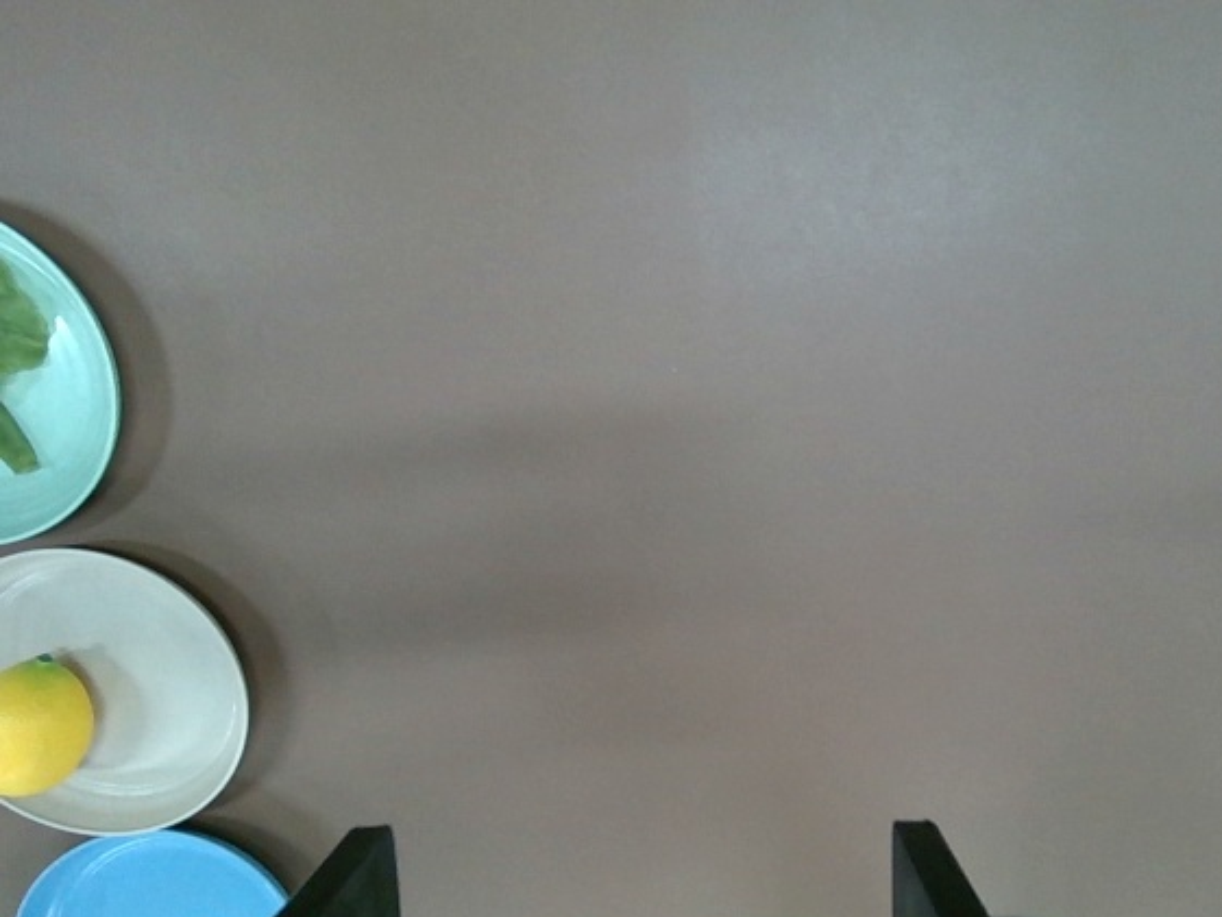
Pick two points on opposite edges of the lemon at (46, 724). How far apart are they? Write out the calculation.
True size ≈ 8.0 cm
Endpoints: (46, 656), (46, 789)
Size in pixels = 789 − 656 = 133 px
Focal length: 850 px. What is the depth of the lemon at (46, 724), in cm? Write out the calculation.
Distance from the camera = focal length × true size ÷ size in pixels = 850 × 8.0 ÷ 133 = 51.1 cm
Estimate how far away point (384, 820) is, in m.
0.576
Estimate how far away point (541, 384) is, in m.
0.503
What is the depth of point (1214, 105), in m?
0.469
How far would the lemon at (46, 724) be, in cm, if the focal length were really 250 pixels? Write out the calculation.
Distance from the camera = focal length × true size ÷ size in pixels = 250 × 8.0 ÷ 133 = 15.0 cm
